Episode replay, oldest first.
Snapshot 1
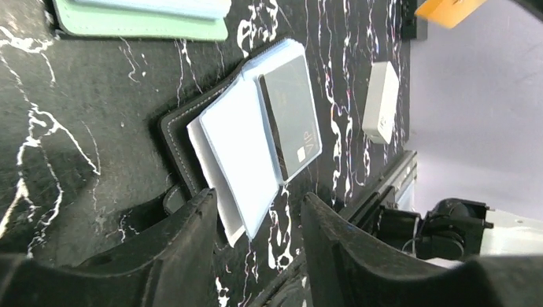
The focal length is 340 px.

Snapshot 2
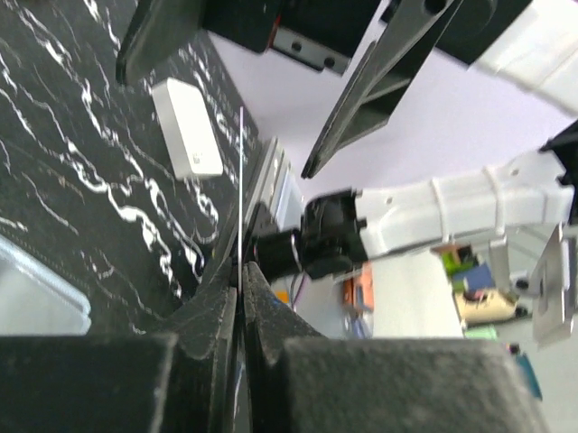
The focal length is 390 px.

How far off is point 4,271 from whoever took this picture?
Estimated at 19 cm.

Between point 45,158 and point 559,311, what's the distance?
approx 78 cm

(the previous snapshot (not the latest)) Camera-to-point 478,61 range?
The depth is 65 cm.

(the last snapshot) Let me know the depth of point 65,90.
29 cm from the camera.

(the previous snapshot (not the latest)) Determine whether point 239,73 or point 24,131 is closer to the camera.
Point 24,131, I think.

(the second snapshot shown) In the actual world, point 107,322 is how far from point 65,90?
Estimated: 18 cm.

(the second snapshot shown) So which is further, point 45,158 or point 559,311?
Probably point 559,311.

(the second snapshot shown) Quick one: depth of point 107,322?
About 27 cm from the camera.

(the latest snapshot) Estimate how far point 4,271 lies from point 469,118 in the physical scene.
They're about 69 cm apart.

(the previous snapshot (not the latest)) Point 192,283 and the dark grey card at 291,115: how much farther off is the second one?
The gap is 16 cm.

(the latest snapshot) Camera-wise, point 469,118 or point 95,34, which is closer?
Point 95,34 sits closer.

